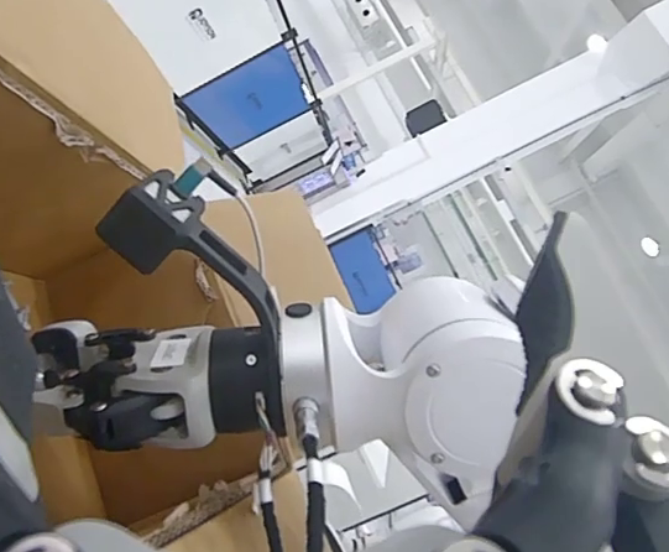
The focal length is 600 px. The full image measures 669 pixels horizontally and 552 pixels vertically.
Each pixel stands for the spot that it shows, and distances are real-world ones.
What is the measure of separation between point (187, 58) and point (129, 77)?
3.618 meters

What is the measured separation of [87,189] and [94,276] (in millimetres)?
129

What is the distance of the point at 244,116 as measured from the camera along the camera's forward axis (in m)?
4.655

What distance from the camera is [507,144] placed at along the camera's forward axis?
547.3cm

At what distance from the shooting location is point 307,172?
6.093m

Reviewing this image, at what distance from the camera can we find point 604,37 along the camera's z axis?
5.424m

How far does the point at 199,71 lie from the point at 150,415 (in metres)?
3.993

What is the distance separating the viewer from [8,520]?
0.230ft

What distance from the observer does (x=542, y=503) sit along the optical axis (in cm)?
7.6

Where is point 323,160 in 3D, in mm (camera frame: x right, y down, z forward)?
(-100, -1181, 6003)

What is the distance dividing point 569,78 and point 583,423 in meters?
5.754

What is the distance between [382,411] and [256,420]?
0.209 feet

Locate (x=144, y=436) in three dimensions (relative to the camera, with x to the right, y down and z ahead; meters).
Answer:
(-0.094, 0.080, 0.296)

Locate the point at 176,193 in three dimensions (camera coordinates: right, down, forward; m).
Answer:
(-0.075, -0.039, 0.274)

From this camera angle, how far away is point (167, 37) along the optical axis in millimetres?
3447

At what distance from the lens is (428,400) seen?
0.936 ft

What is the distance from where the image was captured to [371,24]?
22.598 feet

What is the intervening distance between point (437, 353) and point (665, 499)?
7.77 inches
